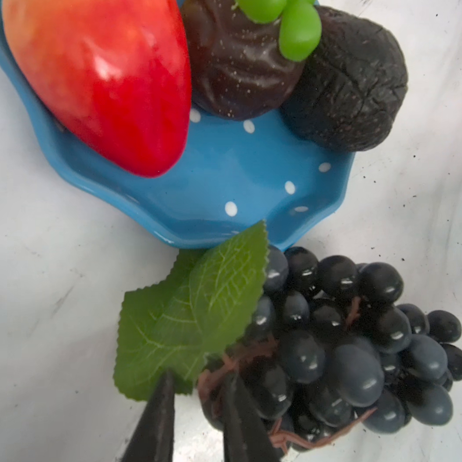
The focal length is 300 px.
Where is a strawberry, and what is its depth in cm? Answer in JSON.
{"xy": [94, 25], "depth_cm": 8.3}
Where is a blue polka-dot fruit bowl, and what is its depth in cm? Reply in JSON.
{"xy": [249, 174], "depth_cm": 15.8}
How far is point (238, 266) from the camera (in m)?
0.089
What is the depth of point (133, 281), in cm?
13.0
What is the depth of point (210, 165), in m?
0.149
